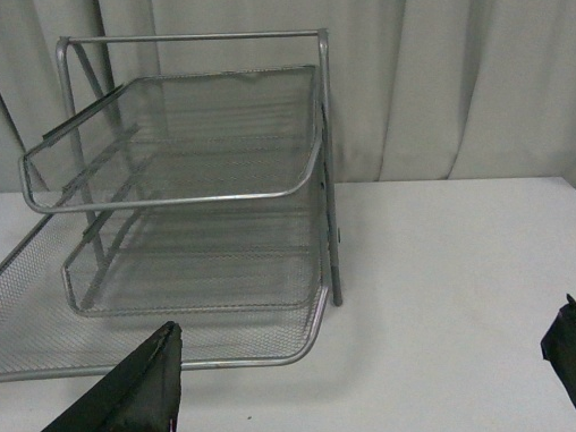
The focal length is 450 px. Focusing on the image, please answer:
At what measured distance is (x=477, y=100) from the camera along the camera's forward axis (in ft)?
2.145

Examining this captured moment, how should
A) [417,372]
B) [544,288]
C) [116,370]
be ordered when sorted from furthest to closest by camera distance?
[544,288] > [417,372] > [116,370]

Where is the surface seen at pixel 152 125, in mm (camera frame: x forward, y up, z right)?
(685, 135, -201)

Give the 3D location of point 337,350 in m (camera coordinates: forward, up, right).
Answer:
(0.440, -0.133, 0.049)

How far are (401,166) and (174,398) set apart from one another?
67.8 cm

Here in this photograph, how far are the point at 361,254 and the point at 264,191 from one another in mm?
244

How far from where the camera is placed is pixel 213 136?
0.693 meters

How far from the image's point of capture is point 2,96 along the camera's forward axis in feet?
2.284

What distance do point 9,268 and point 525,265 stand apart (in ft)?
1.786

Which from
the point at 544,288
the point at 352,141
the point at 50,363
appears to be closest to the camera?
the point at 50,363

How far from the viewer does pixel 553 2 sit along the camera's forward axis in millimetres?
580

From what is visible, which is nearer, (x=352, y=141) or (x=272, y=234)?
(x=272, y=234)

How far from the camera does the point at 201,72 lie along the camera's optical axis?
652 mm

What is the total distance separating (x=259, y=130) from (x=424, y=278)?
32.7cm

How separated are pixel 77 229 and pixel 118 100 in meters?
0.230

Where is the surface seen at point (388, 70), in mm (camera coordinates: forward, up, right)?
(644, 209, 145)

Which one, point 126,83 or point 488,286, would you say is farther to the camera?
point 126,83

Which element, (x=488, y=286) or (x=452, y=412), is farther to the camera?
(x=488, y=286)

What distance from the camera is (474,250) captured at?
0.574 meters

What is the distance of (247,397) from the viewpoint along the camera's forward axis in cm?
40.0

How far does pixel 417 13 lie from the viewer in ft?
1.942

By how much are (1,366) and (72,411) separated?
1.030 feet

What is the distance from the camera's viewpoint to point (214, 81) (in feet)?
2.133
